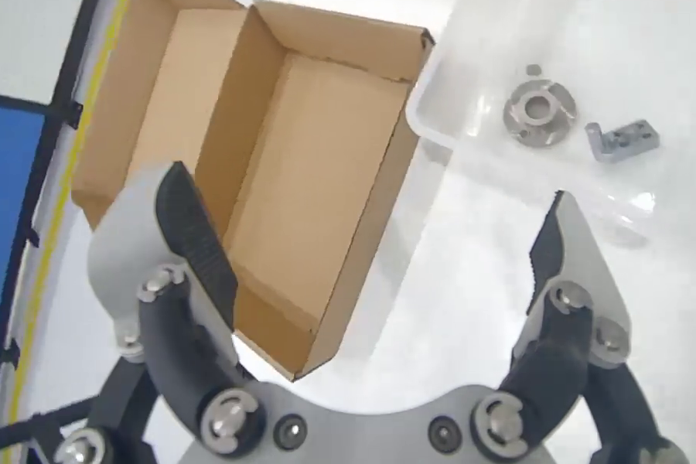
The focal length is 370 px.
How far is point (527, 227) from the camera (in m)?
0.301
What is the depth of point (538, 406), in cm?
6.5
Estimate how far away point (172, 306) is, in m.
0.080
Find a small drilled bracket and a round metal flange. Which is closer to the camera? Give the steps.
Small drilled bracket: pixel (636, 138), depth ≈ 25.7 cm
Round metal flange: pixel (539, 110), depth ≈ 29.2 cm
Depths: 25.7 < 29.2
Closer: small drilled bracket
